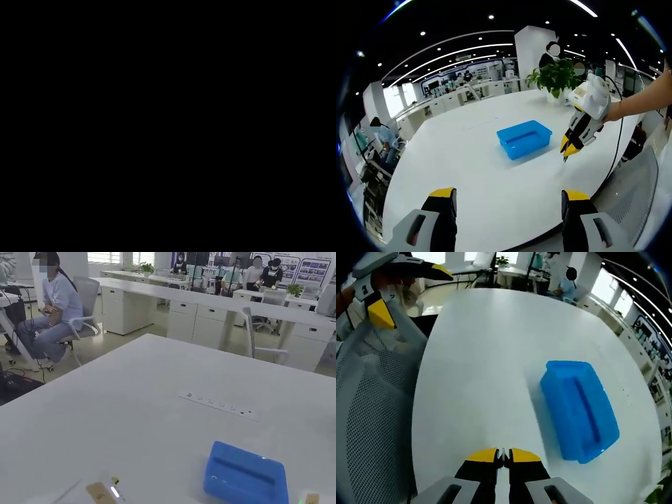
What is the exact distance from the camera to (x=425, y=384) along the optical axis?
0.196 m

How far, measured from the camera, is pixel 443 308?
374 mm

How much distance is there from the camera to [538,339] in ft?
1.056

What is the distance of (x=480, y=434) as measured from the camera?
0.546 ft

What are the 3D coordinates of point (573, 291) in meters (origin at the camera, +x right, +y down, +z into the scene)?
(1.103, -1.403, 1.420)

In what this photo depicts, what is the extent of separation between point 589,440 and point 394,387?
1.258 ft

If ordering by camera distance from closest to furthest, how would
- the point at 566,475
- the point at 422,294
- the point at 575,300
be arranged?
the point at 566,475
the point at 575,300
the point at 422,294

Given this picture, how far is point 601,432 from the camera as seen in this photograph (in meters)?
0.175

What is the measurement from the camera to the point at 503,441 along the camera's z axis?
166 mm

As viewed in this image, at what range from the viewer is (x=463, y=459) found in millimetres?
141

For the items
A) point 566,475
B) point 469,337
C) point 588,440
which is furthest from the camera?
point 469,337

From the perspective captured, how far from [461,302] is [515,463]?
522mm

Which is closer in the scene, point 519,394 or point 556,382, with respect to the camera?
point 556,382

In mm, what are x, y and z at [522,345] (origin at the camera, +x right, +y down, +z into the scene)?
(45, -80, 294)

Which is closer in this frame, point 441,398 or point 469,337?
point 441,398

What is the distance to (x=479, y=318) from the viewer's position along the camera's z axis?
343 millimetres

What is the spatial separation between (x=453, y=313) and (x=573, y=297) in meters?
2.047

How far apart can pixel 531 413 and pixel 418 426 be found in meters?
0.187

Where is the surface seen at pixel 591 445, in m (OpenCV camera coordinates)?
(0.170, 0.126, 0.171)

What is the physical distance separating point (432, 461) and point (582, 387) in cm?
31.1

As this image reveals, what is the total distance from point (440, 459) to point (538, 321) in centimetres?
45.4

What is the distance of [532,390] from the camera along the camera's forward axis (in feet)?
0.735

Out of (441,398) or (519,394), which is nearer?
(441,398)
